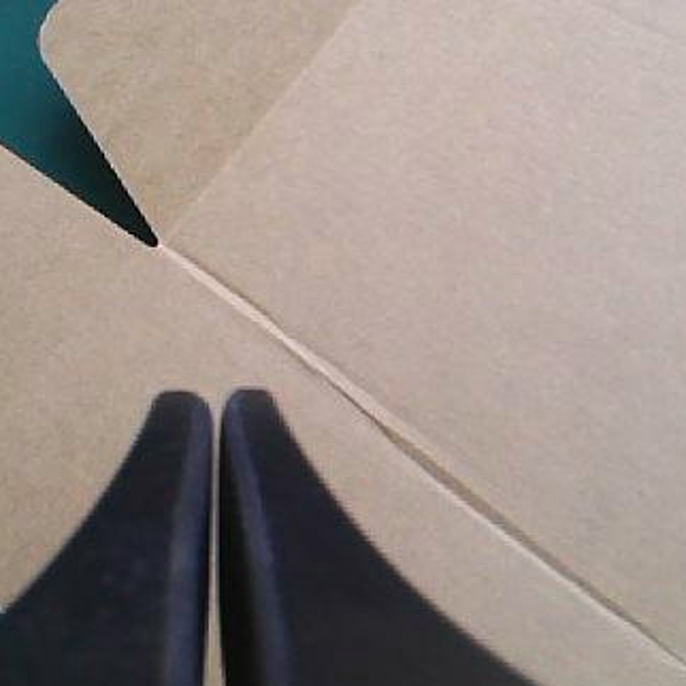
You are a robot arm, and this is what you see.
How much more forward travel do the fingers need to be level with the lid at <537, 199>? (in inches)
6.7 in.

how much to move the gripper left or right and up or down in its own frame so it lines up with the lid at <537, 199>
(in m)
0.093 m to the right; 0.033 m down.

